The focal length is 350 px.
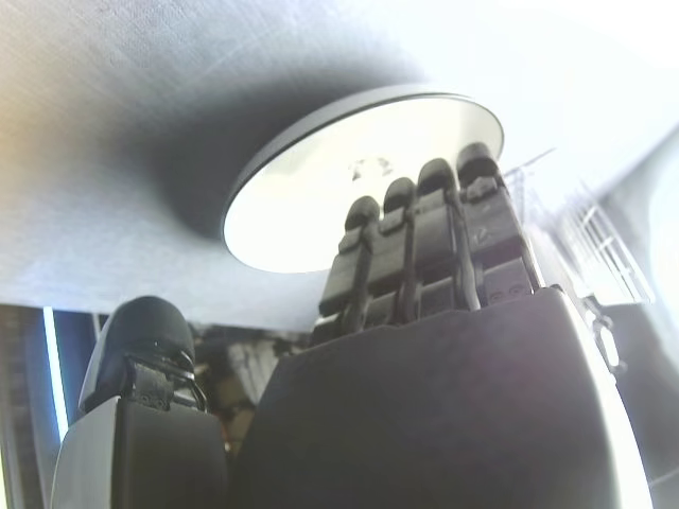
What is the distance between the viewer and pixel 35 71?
0.348ft

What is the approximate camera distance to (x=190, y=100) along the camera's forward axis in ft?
0.453

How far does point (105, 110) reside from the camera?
12.8 cm

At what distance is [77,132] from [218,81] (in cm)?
5.6

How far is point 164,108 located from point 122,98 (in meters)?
0.015

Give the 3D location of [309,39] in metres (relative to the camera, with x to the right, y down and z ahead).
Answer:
(-0.021, -0.090, 0.136)

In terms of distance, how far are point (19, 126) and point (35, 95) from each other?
0.016 metres

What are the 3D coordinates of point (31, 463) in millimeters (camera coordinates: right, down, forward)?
(-374, 218, 380)

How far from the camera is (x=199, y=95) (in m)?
0.138

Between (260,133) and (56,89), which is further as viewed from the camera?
(260,133)

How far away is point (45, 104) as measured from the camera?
4.57 inches

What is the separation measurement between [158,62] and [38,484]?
19.76 inches

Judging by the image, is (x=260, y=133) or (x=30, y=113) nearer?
(x=30, y=113)

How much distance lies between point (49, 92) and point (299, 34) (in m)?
0.088

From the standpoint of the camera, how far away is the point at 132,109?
0.132 m

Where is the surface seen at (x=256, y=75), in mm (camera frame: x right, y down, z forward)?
(-43, -79, 141)

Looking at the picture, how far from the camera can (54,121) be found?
0.123 m

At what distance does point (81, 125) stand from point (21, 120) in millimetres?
17

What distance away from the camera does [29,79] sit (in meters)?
0.107

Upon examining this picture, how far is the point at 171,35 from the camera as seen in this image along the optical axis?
0.371ft
